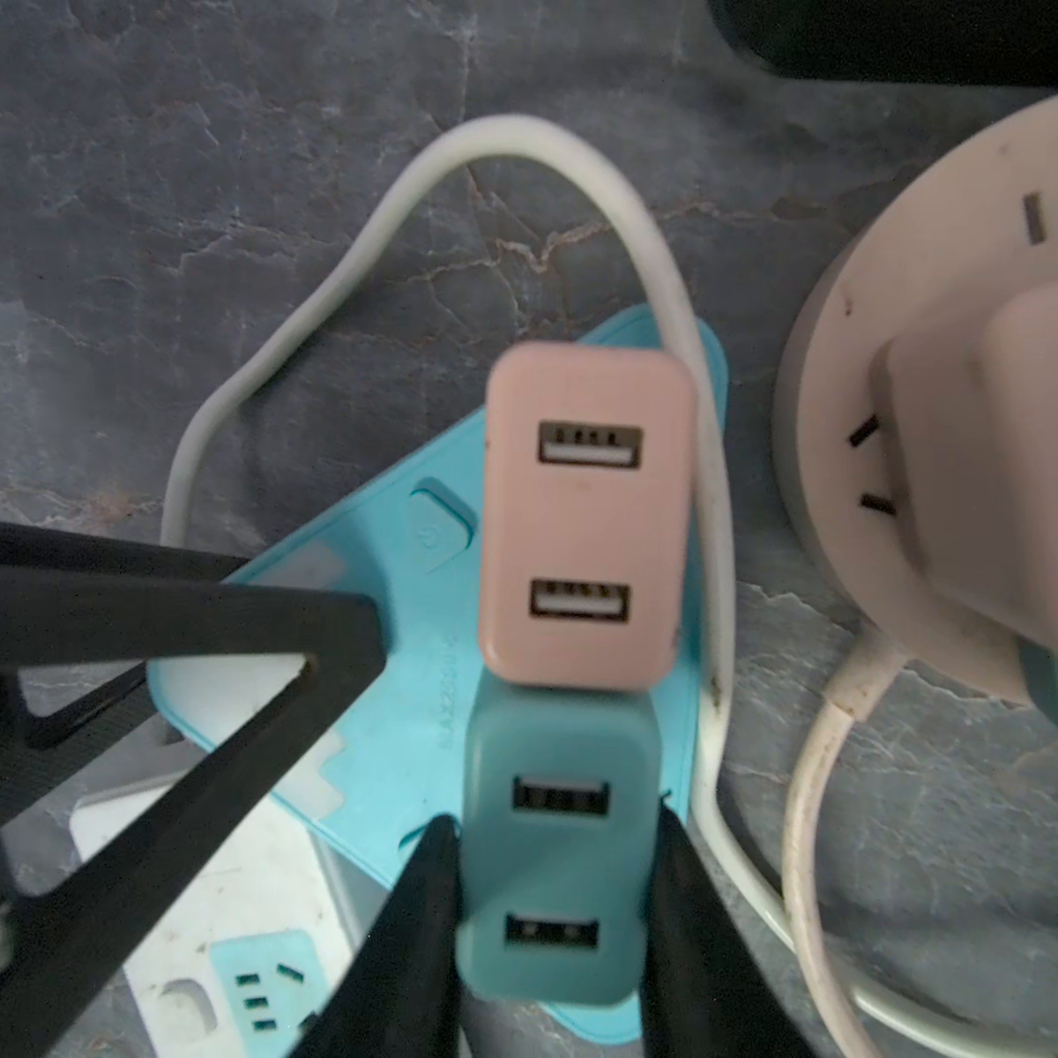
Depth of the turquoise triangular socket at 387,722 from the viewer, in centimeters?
12.5 cm or so.
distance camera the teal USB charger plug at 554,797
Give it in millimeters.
Approximately 79 mm.
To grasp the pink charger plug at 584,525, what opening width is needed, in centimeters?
Probably around 2.7 cm.
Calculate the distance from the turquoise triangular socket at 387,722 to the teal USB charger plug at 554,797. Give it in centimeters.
My estimate is 5.7 cm.
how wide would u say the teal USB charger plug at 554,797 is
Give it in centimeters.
My estimate is 2.6 cm.
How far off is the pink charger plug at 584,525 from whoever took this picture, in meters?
Somewhere near 0.077 m.
